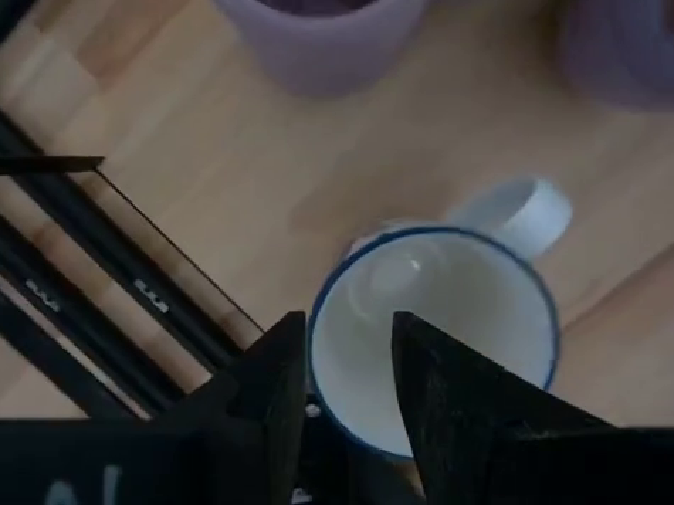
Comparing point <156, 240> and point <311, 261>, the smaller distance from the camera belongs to point <311, 261>.
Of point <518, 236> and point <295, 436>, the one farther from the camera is point <518, 236>.
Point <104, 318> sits 0.31 metres from the camera.
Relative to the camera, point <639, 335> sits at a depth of 0.31 metres.
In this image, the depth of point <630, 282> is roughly 0.30 metres.
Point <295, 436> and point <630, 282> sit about 0.29 metres from each other.
